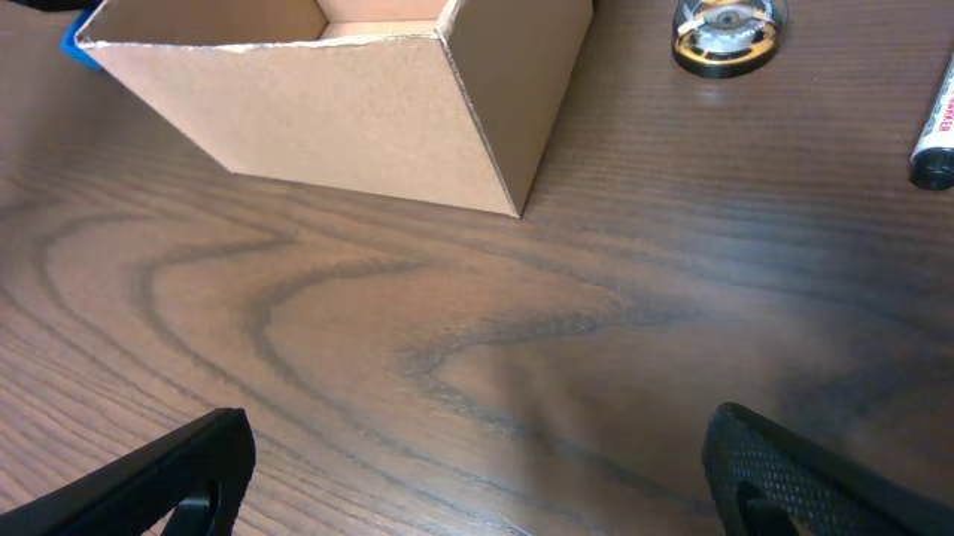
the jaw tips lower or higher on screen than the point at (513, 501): Higher.
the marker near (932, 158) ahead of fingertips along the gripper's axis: 0.096 metres.
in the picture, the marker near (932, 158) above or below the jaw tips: Above.
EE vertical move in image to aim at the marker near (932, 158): Up.
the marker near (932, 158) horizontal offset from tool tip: Right by 0.158 metres.
